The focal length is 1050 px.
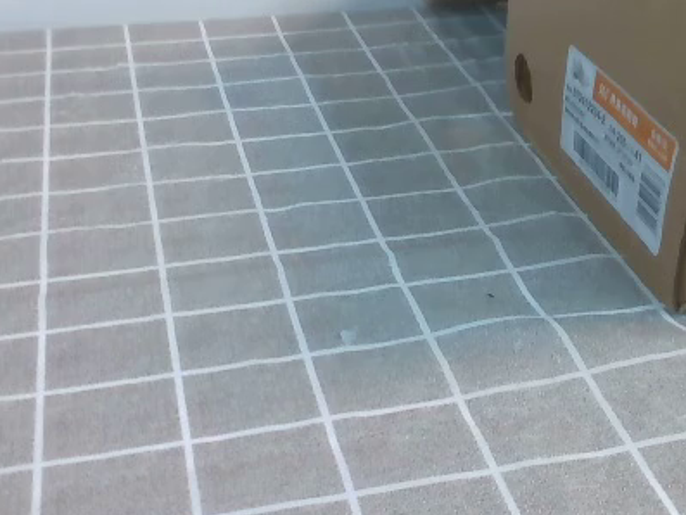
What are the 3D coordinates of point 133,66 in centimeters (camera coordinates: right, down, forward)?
(-12.5, -11.4, 64.9)

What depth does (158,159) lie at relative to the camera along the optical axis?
54.3 cm

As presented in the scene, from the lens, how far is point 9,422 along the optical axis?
36.8 centimetres

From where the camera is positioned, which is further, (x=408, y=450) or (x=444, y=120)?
(x=444, y=120)

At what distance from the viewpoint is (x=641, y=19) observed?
0.415 meters

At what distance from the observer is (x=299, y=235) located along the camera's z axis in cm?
47.3

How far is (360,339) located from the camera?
1.326 ft

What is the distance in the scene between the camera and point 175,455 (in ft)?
1.149

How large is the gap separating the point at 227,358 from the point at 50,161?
19.8 centimetres

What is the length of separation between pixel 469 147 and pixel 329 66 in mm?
138

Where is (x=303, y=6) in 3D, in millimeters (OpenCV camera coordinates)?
(-26, -169, 729)

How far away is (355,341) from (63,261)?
0.140 meters

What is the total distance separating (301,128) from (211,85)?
3.16 inches

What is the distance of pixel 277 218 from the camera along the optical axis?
19.19 inches

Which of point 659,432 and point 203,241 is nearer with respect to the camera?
point 659,432

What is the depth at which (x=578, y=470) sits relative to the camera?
33.7cm

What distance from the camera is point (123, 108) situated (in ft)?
1.965

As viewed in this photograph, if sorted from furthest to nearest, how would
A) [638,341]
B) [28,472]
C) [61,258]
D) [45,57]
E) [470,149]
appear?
[45,57]
[470,149]
[61,258]
[638,341]
[28,472]

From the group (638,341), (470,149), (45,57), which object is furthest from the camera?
(45,57)

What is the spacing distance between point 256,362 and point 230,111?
23.4cm

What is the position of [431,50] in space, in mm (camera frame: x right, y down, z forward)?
(55, -129, 667)

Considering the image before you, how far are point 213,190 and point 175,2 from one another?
24.5 centimetres

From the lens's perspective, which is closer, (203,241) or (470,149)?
(203,241)
